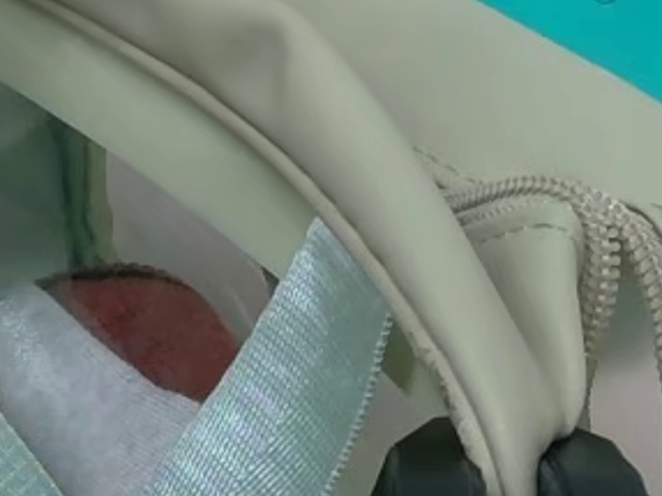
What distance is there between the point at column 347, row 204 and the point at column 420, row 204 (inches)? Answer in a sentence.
It's about 0.3 inches.

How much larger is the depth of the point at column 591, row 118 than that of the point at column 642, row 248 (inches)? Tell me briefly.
0.9 inches, approximately.

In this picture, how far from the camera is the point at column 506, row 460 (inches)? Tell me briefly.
3.1 inches.

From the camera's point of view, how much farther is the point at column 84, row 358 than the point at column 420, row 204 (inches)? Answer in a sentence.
The point at column 84, row 358 is farther by 3.7 inches.

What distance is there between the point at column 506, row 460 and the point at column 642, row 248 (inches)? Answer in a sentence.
I get 1.3 inches.

